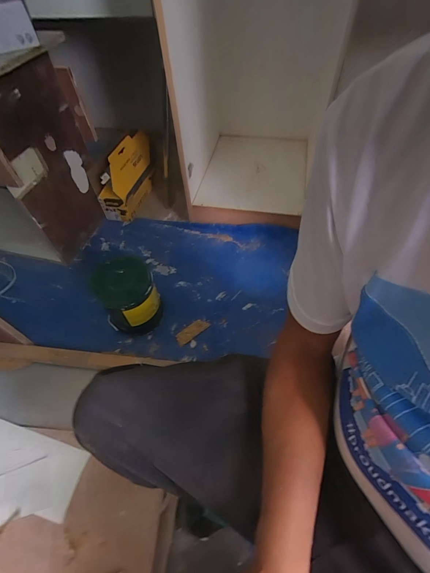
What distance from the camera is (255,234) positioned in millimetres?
1217

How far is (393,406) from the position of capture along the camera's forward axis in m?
0.26

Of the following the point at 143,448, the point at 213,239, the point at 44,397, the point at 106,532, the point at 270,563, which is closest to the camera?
the point at 270,563

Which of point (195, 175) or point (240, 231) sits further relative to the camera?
point (195, 175)

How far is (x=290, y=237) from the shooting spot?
1.17 metres

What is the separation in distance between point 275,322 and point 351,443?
665 mm

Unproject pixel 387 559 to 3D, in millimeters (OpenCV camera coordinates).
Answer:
(183, 289, 303)

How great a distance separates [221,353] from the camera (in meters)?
0.91

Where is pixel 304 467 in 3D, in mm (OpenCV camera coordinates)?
(102, 207, 326)

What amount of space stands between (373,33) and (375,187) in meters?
0.83

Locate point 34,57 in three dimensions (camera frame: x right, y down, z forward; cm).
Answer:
(-48.2, -61.4, 76.5)

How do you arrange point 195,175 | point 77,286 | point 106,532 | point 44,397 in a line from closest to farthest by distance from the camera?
point 106,532 → point 44,397 → point 77,286 → point 195,175

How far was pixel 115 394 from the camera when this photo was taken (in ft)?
1.29

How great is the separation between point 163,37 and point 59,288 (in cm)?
89.6

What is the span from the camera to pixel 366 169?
205 mm

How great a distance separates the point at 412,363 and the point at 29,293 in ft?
3.99

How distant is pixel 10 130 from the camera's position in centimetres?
81.2

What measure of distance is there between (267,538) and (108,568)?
1.598ft

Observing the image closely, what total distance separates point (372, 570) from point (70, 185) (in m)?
1.35

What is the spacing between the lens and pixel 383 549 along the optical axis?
1.004 feet

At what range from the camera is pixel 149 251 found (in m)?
1.25

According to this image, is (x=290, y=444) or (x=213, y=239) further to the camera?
(x=213, y=239)

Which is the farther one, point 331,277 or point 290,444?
point 290,444
